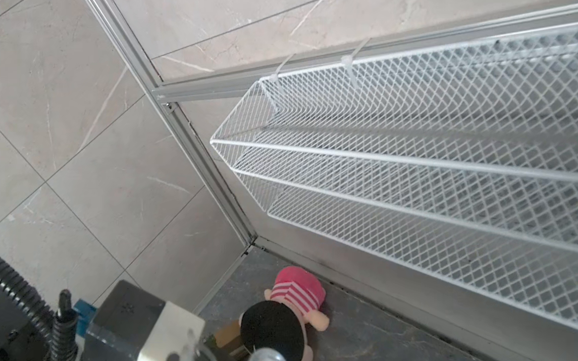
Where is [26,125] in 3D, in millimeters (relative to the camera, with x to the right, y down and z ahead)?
(-466, -92, 508)

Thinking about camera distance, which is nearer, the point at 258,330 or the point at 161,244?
the point at 258,330

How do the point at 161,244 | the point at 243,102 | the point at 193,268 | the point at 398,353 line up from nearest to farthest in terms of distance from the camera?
1. the point at 243,102
2. the point at 398,353
3. the point at 161,244
4. the point at 193,268

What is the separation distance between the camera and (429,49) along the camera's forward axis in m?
0.289

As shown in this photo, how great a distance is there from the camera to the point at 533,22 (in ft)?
0.836

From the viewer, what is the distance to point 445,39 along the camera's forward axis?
0.939 feet

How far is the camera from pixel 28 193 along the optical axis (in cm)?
52.4

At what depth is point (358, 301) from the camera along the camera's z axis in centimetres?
65.2

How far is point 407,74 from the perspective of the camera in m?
0.314

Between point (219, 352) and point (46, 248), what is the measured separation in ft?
1.748

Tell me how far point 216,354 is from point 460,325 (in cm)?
43.8

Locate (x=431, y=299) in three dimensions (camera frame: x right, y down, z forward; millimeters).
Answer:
(193, 160, 565)

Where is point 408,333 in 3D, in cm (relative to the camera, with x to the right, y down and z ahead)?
(16.9, 21.7, 58.7)

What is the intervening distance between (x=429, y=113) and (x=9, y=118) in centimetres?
61.7

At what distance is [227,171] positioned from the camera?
76.3 cm

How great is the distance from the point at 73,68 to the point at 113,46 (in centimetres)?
9.1

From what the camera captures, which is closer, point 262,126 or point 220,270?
point 262,126

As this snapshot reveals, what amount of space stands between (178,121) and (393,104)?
19.24 inches

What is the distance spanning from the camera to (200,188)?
79.3 centimetres

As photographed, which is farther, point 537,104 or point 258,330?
point 258,330

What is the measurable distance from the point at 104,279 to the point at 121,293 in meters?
0.621

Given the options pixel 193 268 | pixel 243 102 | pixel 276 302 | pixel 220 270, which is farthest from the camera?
pixel 220 270

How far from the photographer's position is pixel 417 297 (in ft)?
1.923
